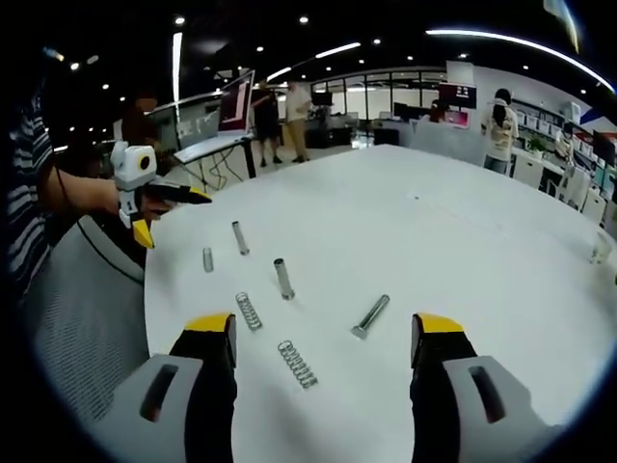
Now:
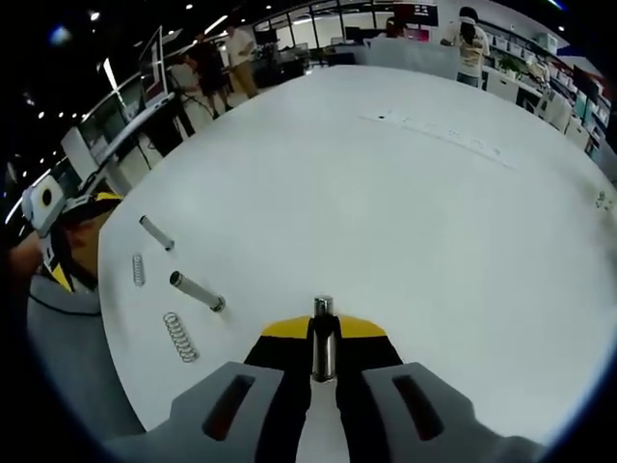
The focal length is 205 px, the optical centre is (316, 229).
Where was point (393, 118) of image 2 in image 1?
[429, 200]
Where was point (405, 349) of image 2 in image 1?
hidden
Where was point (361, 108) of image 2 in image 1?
[402, 188]
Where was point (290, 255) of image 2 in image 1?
[348, 274]
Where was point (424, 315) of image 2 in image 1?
hidden
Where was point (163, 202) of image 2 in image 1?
[234, 219]
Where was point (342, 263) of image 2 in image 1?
[382, 283]
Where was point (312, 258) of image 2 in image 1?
[362, 278]
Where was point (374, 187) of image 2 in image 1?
[406, 244]
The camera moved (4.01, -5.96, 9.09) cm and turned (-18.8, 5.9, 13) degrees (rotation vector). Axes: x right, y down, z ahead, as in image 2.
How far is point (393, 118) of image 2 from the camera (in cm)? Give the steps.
Match in image 1: (429, 200)
Lens distortion: too large to triangulate
Depth ≈ 32.0 cm
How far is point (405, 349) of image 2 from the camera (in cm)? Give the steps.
Match in image 1: hidden, so can't triangulate
Depth ≈ 11.6 cm
